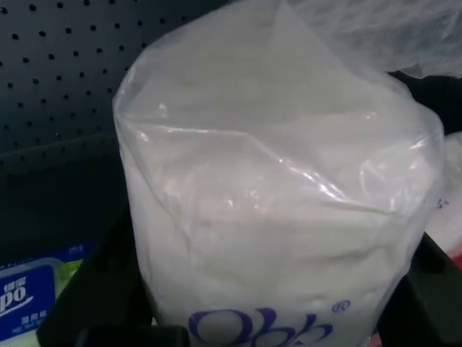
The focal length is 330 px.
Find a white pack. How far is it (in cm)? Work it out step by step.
Location: (280, 141)
Edges: (126, 177), (440, 177)
Apparent size = 440 - 126 = 314 px
True size ≈ 7.1 cm
Distance = focal length * true size / apparent size = 330 * 7.1 / 314 = 7.5 cm
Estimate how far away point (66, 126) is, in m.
0.421
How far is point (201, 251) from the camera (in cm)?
7.1
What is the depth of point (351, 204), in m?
0.069
